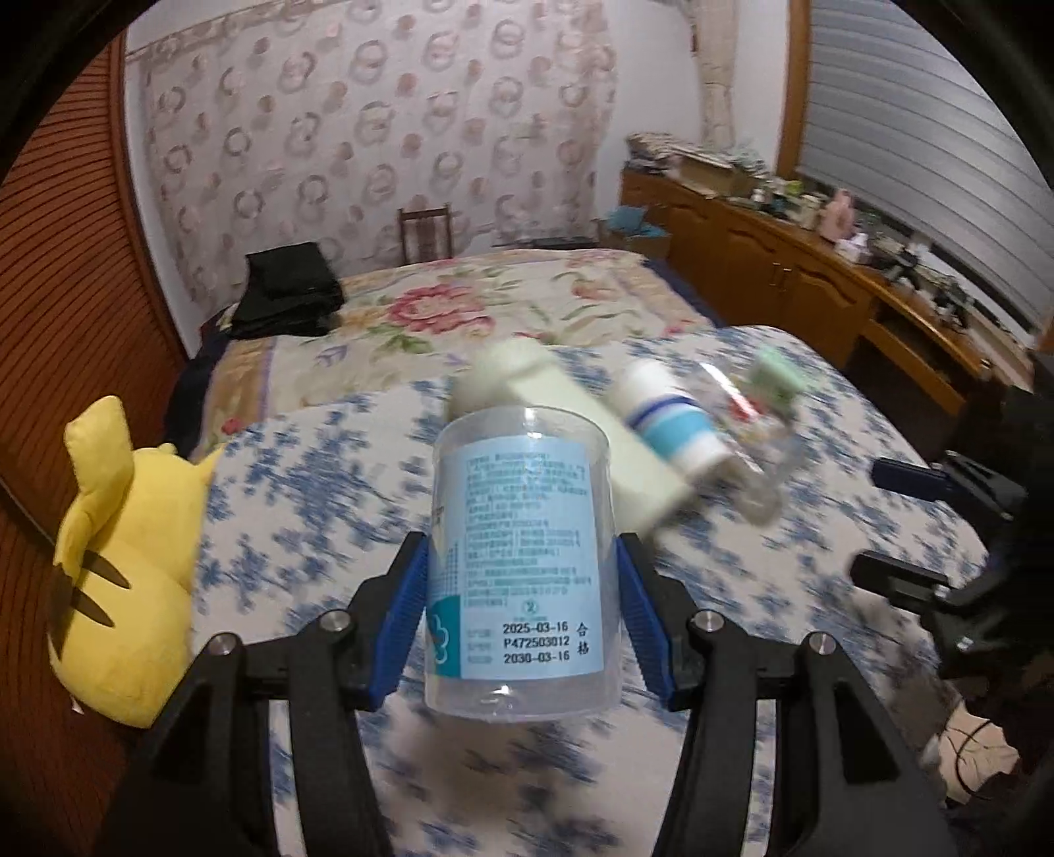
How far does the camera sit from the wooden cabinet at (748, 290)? Roughly 54.2 inches
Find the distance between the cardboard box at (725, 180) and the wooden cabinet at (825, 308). Roughly 27.9 inches
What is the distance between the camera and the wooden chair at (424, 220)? Roughly 67.5 inches
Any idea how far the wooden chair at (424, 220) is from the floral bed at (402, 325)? Roughly 42.6 inches
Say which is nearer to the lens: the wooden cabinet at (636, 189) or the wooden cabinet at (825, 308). The wooden cabinet at (825, 308)
